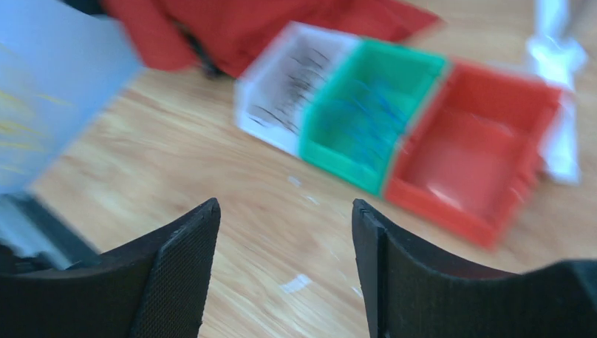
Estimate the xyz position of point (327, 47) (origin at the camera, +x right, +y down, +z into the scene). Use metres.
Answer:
(0.044, -0.181, 0.472)

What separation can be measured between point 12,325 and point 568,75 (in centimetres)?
52.4

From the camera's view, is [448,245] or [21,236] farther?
[21,236]

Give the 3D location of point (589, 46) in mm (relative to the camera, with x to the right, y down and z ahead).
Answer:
(393, -164, 422)

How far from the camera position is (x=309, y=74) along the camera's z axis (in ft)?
1.679

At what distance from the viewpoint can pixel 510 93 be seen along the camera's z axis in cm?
35.1

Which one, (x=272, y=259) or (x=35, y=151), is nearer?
(x=272, y=259)

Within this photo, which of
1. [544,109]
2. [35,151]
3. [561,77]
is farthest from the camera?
[35,151]

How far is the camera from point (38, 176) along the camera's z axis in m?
0.622

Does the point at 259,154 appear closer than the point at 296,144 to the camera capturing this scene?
No

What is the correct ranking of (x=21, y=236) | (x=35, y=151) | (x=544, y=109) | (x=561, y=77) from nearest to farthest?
(x=544, y=109)
(x=561, y=77)
(x=21, y=236)
(x=35, y=151)

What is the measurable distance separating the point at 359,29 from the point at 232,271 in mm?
415

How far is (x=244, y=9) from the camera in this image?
0.489 metres

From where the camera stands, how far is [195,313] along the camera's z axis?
0.114 meters

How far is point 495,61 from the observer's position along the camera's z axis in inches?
17.83

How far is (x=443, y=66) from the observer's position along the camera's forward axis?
14.68 inches

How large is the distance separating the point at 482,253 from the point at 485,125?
16.6 centimetres

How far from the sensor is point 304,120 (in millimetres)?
397

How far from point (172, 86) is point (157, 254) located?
61.8cm

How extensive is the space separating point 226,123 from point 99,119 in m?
0.305

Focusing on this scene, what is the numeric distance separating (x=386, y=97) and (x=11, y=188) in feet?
2.356

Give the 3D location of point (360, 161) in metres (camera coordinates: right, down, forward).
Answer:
(0.083, -0.010, 0.426)

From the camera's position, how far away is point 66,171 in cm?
58.8
